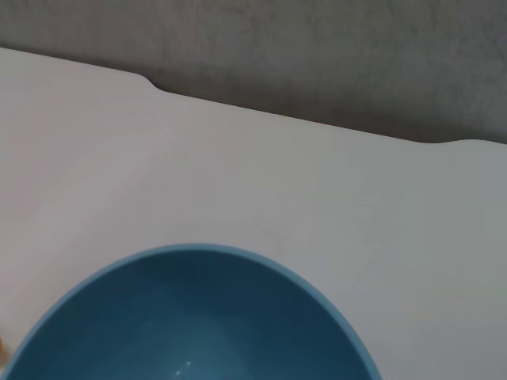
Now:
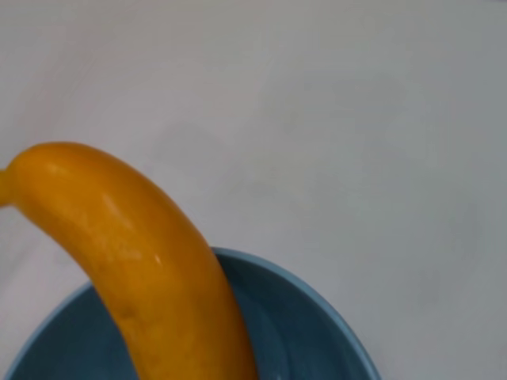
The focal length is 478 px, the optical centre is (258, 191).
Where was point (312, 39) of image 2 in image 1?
[196, 128]
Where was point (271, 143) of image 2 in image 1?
[148, 199]
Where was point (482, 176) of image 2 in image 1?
[307, 239]
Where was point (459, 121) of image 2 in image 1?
[295, 199]
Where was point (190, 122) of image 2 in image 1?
[80, 175]
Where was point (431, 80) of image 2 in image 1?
[280, 169]
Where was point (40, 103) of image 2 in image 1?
out of view
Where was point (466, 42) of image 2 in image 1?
[308, 147]
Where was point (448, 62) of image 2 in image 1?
[294, 159]
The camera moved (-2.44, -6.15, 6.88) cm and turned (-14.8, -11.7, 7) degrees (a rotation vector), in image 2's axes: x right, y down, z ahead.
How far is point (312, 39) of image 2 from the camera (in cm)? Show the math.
In image 1: (196, 128)
Lens distortion: small
Corrected for the turn = (196, 128) rotated by (14.8, 11.7, -7) degrees = (278, -2)
Parallax in y = -2 - 39 = -41 px
Pixels from centre = -2 - 191 = -193 px
Depth = (focal length × move down - pixels from centre × move ahead) / parallax = (478 × (-6.15) - (-193) × 6.88) / (-41) = (-2939.7 - (-1327.84)) / (-41) = -1611.86 / (-41) = 39.3 cm
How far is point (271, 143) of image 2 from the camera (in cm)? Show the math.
In image 1: (148, 199)
Lens distortion: small
Corrected for the turn = (148, 199) rotated by (14.8, 11.7, -7) degrees = (240, 82)
Parallax in y = 82 - 143 = -61 px
Pixels from centre = 82 - 191 = -109 px
Depth = (focal length × move down - pixels from centre × move ahead) / parallax = (478 × (-6.15) - (-109) × 6.88) / (-61) = (-2939.7 - (-749.92)) / (-61) = -2189.78 / (-61) = 35.9 cm
